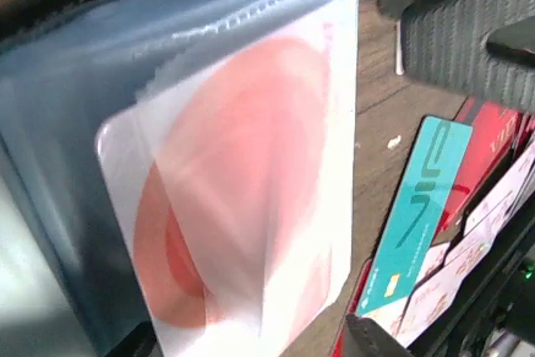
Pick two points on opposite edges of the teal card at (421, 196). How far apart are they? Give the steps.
Real span ≈ 8.5 cm
Edge pixels: (381, 306), (449, 122)
Apparent span = √((449 - 381)² + (306 - 122)²) = 196 px
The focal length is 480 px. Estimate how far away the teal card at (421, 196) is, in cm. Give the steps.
Depth = focal length × real span / apparent span = 480 × 8.5 / 196 = 20.8 cm
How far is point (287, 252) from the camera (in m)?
0.10
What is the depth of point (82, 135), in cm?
6.6
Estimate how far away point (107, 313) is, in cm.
8.8
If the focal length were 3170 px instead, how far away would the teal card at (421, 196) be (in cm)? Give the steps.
Depth = focal length × real span / apparent span = 3170 × 8.5 / 196 = 137.5 cm
